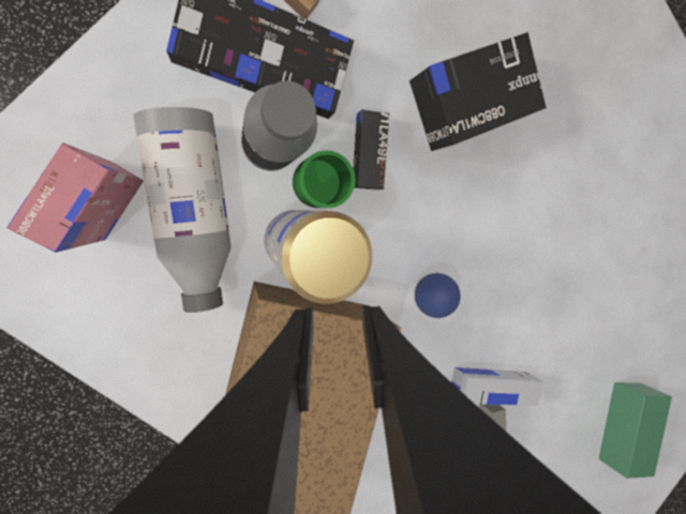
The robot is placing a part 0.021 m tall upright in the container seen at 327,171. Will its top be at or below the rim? yep
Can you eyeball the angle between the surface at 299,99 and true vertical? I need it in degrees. roughly 90 deg
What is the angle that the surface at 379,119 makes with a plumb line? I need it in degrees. roughly 90 deg
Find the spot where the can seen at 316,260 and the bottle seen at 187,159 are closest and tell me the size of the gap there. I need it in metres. roughly 0.027 m
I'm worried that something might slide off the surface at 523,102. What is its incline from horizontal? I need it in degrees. roughly 0 deg
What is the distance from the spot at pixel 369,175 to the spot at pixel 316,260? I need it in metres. roughly 0.149 m
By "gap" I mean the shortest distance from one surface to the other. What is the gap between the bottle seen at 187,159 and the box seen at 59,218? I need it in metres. roughly 0.005 m
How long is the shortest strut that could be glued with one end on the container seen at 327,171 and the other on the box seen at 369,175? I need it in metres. roughly 0.009 m
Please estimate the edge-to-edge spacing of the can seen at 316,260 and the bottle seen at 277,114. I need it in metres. roughly 0.035 m
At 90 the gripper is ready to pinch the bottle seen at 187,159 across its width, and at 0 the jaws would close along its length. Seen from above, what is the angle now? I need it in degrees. roughly 86 deg
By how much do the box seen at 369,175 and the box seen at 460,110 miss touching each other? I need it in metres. roughly 0.035 m
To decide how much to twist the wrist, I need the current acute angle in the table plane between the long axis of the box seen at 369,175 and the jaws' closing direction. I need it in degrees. roughly 84 deg
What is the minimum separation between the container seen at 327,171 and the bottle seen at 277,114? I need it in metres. roughly 0.006 m
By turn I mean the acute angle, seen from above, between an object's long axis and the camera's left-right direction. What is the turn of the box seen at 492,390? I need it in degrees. roughly 10 deg
